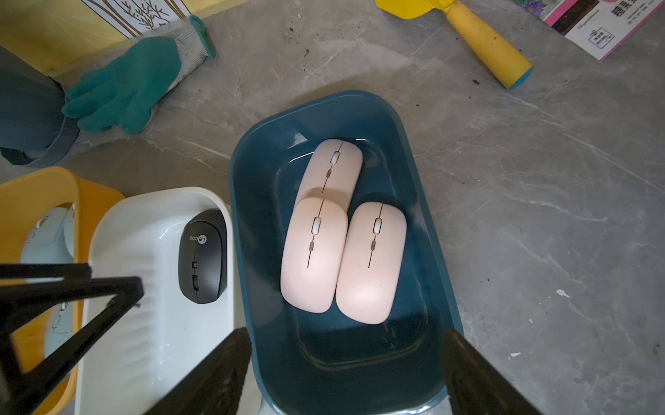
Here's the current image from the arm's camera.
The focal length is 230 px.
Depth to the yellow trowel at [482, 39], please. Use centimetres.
roughly 23.7 cm
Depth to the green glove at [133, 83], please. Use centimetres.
roughly 31.8 cm
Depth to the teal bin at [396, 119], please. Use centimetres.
roughly 19.6 cm
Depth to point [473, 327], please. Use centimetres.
roughly 22.1 cm
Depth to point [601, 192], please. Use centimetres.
roughly 21.9 cm
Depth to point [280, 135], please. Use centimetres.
roughly 23.8 cm
